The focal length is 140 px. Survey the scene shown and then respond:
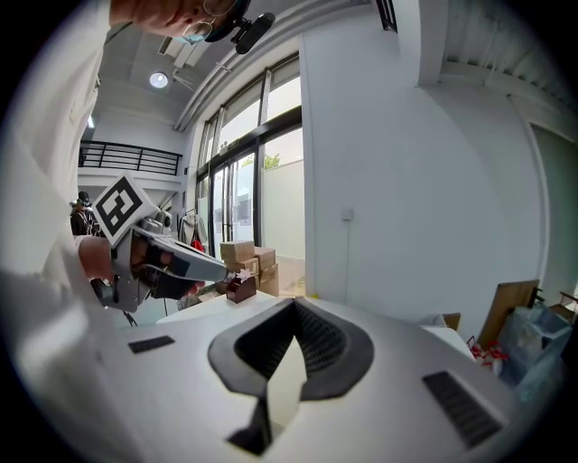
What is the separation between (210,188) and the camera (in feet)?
9.21

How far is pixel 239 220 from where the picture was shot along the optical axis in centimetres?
225.8

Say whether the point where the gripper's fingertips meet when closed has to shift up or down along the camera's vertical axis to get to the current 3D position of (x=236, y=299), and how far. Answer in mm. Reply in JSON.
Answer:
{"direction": "down", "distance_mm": 321}

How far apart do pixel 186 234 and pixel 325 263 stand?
9.386ft

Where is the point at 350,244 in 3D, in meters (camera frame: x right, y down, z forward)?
(0.448, 0.114, 1.007)

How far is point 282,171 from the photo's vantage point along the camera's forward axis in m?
1.78

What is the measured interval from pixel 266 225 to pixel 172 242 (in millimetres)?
1823

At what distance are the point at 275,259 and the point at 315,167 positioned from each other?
108.7cm

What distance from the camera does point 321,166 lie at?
1.12 metres

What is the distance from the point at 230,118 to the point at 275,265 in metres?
3.69

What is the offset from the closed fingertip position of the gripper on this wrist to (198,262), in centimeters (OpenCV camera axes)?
(-11.2, -1.2, 4.2)

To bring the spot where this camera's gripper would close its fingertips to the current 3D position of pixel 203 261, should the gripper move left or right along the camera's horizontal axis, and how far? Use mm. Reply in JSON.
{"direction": "left", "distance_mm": 106}

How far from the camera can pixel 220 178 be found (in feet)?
8.74

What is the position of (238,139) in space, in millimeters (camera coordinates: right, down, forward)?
(-988, -1648, 2136)

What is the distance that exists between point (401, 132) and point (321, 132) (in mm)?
680

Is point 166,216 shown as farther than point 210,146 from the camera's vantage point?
No

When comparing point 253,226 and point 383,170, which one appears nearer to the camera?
point 383,170

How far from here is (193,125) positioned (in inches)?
133.94

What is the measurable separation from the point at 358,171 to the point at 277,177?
1167mm

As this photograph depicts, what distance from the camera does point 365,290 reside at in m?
0.94

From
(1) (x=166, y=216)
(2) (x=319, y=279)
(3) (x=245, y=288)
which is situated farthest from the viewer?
(2) (x=319, y=279)

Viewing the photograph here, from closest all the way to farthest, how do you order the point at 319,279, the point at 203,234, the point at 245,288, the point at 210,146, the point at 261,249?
1. the point at 245,288
2. the point at 319,279
3. the point at 261,249
4. the point at 203,234
5. the point at 210,146

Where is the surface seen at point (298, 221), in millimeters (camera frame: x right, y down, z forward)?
(68, -107, 1658)

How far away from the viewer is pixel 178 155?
371.0 centimetres

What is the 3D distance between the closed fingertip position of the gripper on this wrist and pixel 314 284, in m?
1.17

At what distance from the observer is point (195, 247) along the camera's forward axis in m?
2.46

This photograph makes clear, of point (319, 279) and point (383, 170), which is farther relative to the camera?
point (319, 279)
